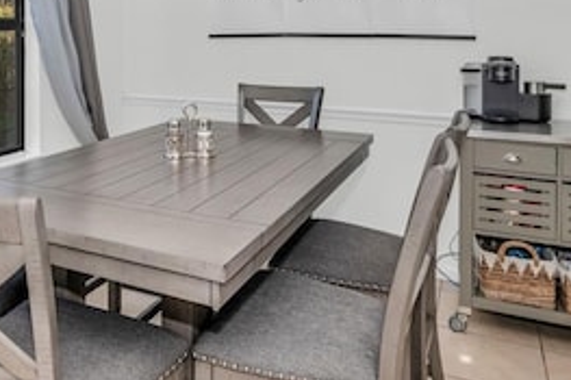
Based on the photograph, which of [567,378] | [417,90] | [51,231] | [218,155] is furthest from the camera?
[417,90]

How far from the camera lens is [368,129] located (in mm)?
3571

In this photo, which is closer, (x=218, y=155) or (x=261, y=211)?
(x=261, y=211)

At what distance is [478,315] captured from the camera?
10.6 feet

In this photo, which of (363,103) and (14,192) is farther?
(363,103)

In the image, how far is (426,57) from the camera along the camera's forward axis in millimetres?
3407

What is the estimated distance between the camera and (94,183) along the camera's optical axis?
1840 millimetres

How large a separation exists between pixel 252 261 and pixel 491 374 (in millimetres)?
1624

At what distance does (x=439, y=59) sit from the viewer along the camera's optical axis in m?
3.39

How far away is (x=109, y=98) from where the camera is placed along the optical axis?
3.79 meters

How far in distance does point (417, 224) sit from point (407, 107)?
2144 millimetres

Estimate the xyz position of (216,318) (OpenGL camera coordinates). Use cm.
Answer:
(-19, -33, -168)

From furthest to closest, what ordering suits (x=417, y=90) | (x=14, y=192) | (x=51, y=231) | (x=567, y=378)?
(x=417, y=90), (x=567, y=378), (x=14, y=192), (x=51, y=231)

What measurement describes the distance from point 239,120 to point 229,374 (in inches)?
71.9

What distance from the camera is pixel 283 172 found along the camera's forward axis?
2056mm

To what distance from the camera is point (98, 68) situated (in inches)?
143

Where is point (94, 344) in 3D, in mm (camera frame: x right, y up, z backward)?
(-455, -359, -1455)

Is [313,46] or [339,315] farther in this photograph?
[313,46]

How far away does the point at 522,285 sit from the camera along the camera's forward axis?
9.71 feet

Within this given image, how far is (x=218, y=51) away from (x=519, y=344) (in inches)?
85.2

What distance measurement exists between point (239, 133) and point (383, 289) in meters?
1.03

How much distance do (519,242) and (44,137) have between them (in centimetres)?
239

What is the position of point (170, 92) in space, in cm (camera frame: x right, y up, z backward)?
(-76, 64, -394)
